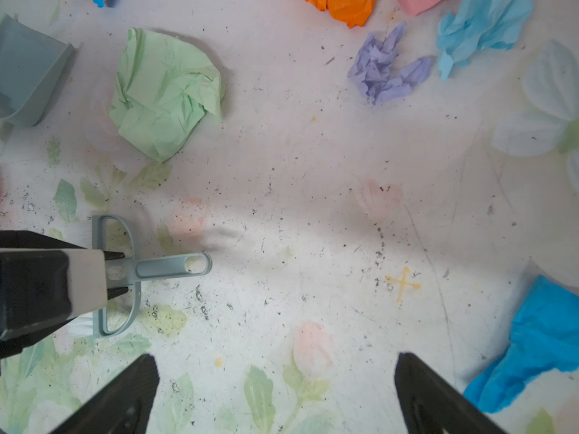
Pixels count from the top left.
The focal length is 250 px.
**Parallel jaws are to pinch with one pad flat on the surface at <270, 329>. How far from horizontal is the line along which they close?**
About 90 deg

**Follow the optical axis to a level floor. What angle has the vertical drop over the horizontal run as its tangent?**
About 78 deg

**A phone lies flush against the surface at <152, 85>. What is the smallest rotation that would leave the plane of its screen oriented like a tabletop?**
About 5 deg

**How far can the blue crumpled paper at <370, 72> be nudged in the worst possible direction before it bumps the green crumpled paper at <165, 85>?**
About 11 cm

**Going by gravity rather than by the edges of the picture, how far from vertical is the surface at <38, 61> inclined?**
About 90 deg

